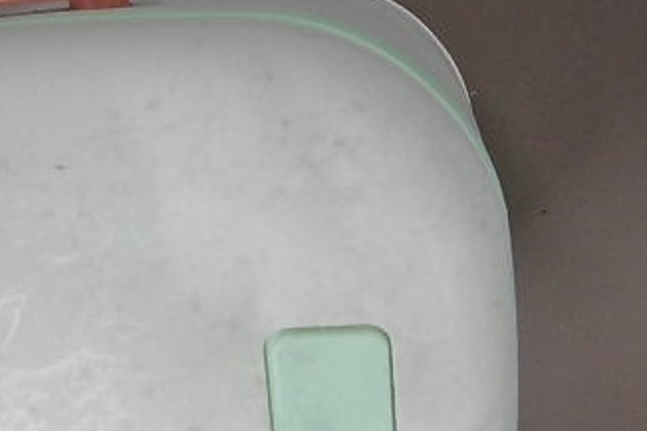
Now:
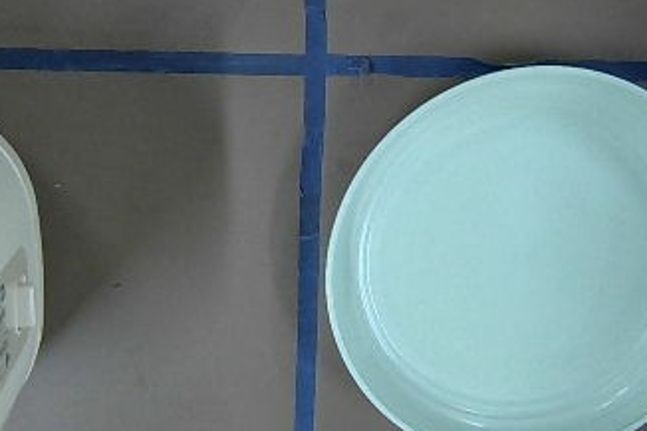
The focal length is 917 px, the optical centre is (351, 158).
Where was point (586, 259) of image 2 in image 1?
out of view
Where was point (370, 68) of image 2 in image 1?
out of view
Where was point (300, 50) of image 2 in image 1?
out of view
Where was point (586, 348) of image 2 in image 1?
out of view
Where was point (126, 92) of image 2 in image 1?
out of view
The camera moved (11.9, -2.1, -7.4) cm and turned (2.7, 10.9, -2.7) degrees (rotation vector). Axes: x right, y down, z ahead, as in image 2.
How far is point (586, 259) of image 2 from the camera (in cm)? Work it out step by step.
Same point in image 1: out of view, so can't triangulate
Estimated depth: about 45.5 cm
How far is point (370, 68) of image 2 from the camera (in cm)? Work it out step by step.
Same point in image 1: out of view, so can't triangulate
Estimated depth: about 43.2 cm
